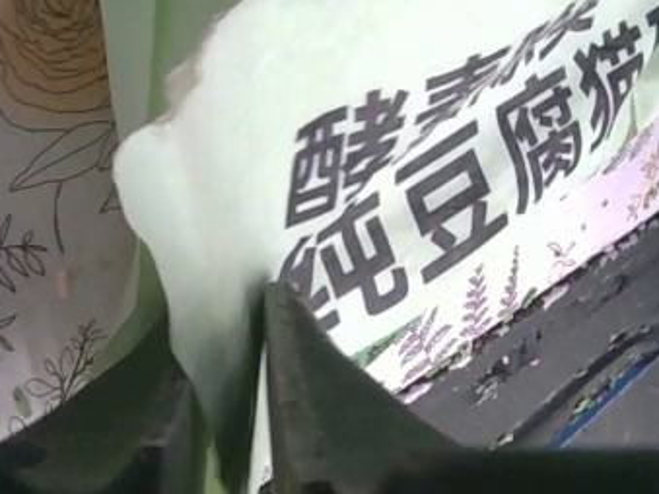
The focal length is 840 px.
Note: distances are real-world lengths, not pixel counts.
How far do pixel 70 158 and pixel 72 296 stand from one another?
24mm

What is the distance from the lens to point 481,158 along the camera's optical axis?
18.7 centimetres

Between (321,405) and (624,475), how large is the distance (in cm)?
5.9

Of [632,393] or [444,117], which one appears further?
[632,393]

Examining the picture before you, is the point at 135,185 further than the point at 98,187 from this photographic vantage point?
No

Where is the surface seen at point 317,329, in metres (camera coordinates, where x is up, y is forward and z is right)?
(-0.011, 0.117, -0.002)

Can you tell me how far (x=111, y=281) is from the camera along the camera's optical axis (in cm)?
14.2

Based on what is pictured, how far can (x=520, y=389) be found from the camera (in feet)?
0.886

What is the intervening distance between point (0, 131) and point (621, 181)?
0.715 feet

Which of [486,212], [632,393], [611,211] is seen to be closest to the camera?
[486,212]

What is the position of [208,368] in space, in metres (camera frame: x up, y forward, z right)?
(-0.017, 0.115, -0.017)

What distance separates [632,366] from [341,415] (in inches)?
10.74

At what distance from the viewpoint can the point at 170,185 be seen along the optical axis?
10.4 cm

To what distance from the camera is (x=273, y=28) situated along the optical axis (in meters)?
0.111

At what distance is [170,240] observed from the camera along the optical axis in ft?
0.345

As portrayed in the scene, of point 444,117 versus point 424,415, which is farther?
point 444,117

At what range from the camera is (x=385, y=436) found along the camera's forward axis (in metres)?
0.083

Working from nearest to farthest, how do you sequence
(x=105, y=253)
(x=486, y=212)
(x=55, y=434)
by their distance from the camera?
(x=55, y=434)
(x=105, y=253)
(x=486, y=212)

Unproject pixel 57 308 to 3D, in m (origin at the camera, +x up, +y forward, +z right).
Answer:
(-0.010, 0.135, -0.045)

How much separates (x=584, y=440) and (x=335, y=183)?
0.687ft

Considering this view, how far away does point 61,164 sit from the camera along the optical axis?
0.128 metres

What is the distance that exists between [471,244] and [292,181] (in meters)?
0.078

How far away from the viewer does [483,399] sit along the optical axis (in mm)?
254
